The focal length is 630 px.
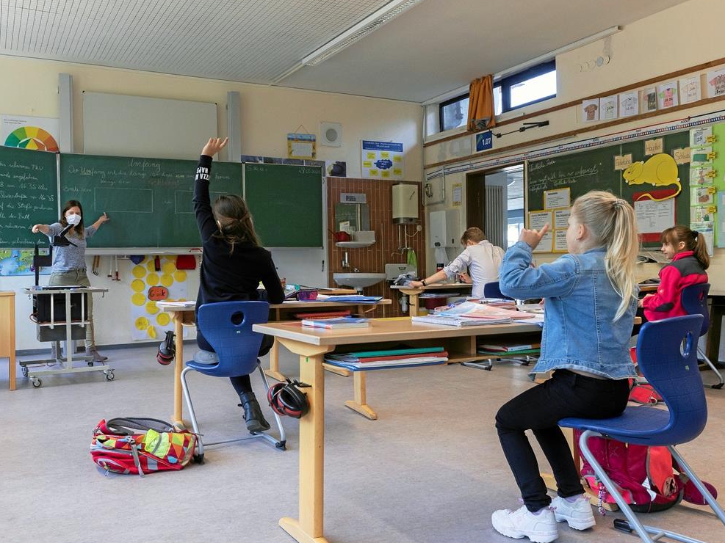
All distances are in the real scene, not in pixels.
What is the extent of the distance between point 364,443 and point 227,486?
0.85m

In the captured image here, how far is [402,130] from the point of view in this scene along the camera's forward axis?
8563 mm

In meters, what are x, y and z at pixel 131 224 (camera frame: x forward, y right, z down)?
(6.70, -2.48, -0.51)

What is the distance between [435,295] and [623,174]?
2.17m

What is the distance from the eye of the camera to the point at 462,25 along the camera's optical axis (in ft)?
19.5

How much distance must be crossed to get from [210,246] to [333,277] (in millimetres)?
4897

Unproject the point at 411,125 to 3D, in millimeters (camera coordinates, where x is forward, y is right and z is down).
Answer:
(8629, 671, -2004)

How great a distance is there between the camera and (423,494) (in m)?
2.51

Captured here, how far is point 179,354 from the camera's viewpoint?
3.53 meters

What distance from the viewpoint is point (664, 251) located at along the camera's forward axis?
15.5 ft

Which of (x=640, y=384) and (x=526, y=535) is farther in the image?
(x=640, y=384)

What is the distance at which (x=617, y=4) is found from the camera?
556 centimetres

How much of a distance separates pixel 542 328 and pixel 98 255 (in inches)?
226

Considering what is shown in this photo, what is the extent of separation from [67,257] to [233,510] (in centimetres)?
387

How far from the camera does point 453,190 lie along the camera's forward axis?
321 inches

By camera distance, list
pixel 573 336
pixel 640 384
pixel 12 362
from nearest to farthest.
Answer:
pixel 573 336 → pixel 640 384 → pixel 12 362

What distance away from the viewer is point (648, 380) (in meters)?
1.74

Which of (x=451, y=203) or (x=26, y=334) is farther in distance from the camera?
(x=451, y=203)

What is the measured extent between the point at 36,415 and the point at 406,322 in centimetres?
272

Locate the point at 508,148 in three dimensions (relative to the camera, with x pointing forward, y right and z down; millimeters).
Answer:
(7282, 1678, -1415)

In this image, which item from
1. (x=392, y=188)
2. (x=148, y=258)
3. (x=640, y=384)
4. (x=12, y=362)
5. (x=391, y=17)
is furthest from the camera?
(x=392, y=188)

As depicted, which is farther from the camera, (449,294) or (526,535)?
(449,294)

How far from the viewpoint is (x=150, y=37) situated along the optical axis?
5977 millimetres
